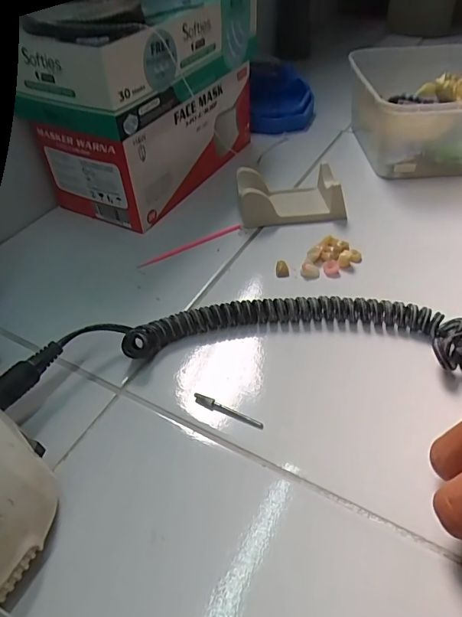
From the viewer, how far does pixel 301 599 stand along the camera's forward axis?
198mm

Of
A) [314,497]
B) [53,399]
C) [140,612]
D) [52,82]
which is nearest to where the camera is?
[140,612]

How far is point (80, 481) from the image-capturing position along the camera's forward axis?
23.5 cm

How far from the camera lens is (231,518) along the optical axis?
0.740 ft

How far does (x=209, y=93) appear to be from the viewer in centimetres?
38.8

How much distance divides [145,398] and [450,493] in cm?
16.7

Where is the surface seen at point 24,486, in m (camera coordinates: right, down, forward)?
(-0.091, 0.078, 0.194)

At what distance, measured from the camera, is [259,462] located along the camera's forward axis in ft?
0.774

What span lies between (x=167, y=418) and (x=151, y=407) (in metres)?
0.013

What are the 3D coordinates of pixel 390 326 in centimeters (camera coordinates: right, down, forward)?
(10.6, 1.2, 29.2)

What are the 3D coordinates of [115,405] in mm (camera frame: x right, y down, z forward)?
(-70, 58, 265)

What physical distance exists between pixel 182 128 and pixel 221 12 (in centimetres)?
9.2

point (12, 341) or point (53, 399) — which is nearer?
point (53, 399)

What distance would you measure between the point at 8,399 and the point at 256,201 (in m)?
0.233

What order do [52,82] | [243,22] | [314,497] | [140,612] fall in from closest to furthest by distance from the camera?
1. [140,612]
2. [314,497]
3. [52,82]
4. [243,22]

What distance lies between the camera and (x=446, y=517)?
187 mm

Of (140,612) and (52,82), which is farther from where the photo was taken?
(52,82)

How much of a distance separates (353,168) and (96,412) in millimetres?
382

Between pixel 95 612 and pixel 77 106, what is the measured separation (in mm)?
299

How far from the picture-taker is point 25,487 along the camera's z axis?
0.194 meters

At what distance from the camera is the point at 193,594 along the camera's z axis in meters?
0.205

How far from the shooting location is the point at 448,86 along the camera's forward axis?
0.425 meters

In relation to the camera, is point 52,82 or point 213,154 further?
point 213,154
